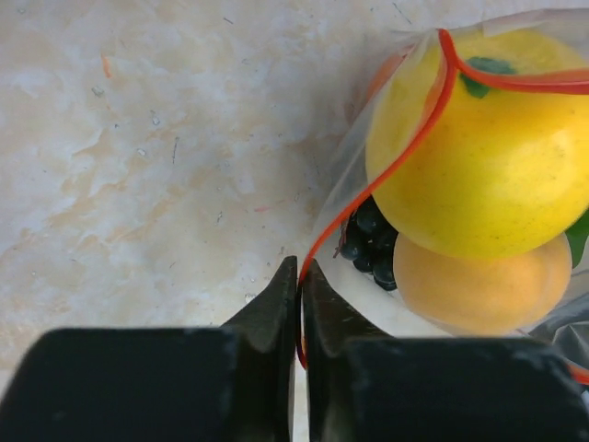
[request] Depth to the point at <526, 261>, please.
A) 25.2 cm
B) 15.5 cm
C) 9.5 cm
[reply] B) 15.5 cm
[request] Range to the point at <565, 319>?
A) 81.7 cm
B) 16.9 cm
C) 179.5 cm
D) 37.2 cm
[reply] D) 37.2 cm
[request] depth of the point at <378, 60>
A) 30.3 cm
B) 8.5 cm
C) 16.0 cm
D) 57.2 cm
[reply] A) 30.3 cm
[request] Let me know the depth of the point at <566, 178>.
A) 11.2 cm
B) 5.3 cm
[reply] A) 11.2 cm
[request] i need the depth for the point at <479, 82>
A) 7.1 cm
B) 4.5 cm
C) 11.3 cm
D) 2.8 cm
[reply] C) 11.3 cm
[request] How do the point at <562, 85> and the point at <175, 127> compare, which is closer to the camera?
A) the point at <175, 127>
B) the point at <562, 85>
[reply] B) the point at <562, 85>
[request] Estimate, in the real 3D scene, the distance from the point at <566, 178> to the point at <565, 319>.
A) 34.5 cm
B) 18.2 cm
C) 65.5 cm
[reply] A) 34.5 cm
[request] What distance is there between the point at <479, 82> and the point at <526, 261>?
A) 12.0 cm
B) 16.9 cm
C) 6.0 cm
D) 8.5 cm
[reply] D) 8.5 cm
